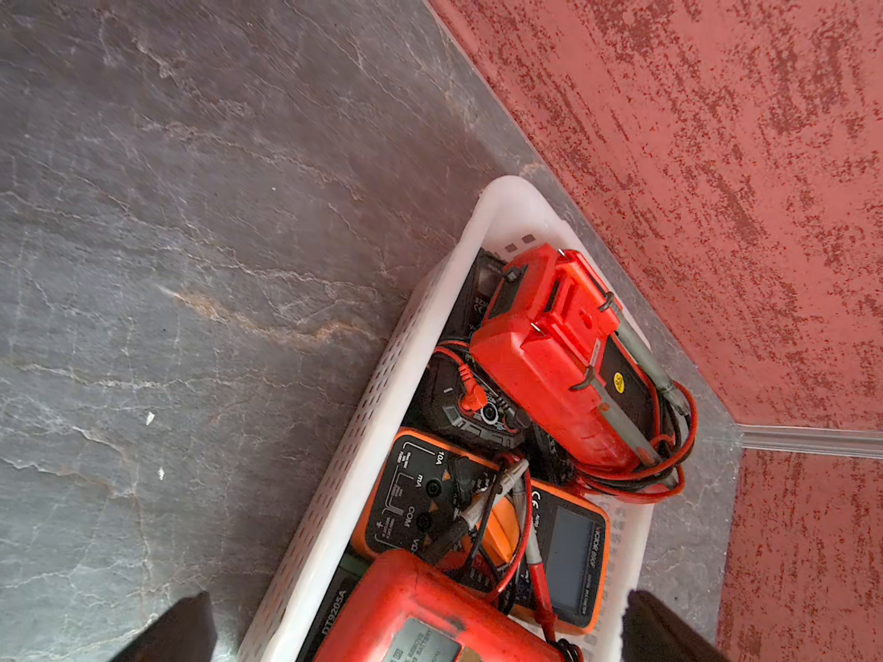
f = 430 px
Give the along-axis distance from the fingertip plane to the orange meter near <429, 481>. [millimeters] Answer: 135
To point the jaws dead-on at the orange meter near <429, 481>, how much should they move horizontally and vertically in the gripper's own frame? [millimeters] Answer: right: 9; down: 78
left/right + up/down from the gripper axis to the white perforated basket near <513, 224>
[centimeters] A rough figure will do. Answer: right: 6; up: 4
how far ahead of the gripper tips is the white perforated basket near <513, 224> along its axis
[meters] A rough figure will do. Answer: 0.23
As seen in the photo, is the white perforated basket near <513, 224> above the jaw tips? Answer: yes
